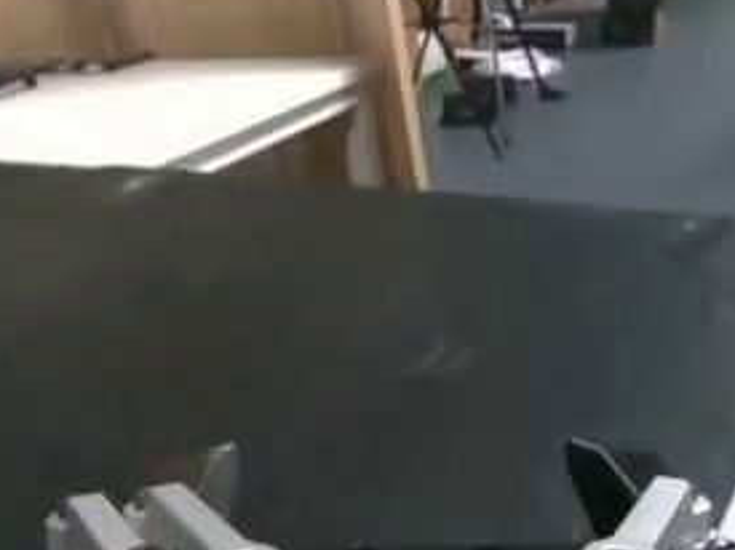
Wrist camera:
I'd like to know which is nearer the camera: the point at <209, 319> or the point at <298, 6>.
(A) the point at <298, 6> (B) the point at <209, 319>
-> B
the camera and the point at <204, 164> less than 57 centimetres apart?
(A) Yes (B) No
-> B
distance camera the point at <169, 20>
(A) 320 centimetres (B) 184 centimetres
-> B
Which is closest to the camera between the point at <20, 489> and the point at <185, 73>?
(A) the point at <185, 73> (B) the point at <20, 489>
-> B
